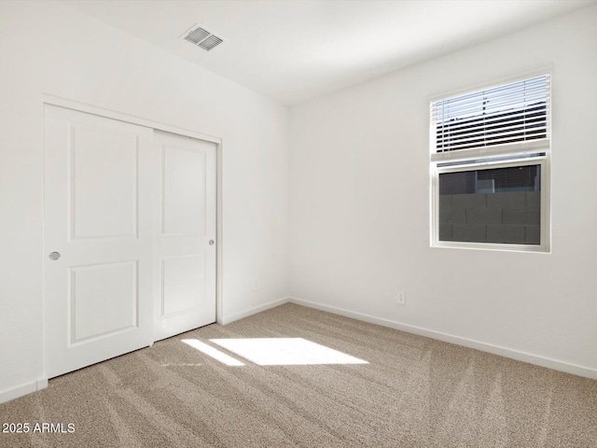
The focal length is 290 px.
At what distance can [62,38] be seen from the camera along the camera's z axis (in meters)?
2.17

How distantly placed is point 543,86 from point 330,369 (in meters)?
2.88

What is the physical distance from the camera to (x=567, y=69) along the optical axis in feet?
7.45

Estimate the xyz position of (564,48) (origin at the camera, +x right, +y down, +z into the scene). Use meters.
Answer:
(2.07, -1.37, 2.28)

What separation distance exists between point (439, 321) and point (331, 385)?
4.65 feet

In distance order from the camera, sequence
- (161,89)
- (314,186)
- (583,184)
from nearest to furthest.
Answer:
(583,184)
(161,89)
(314,186)

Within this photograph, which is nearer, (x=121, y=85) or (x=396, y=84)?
(x=121, y=85)

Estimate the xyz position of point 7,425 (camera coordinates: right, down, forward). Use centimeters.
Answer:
(-170, 118, 172)

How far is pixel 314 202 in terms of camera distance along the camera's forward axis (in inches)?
154

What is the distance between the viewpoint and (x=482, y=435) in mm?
1641

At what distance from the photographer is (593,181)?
2.17 m

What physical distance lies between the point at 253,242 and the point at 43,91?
2.36 metres

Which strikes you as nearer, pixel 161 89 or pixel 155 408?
pixel 155 408

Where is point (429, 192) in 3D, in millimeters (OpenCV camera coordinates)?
(1321, -315, 2957)

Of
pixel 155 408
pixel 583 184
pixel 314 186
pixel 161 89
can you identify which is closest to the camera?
pixel 155 408

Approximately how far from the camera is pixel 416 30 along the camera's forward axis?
2477mm

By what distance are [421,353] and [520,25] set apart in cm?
288

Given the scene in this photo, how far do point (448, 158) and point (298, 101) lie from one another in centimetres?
212

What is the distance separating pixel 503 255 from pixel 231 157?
9.53ft

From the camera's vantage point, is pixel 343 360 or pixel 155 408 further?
pixel 343 360

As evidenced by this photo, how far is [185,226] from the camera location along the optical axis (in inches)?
121

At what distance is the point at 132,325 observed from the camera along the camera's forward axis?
8.68 ft

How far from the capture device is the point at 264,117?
384cm
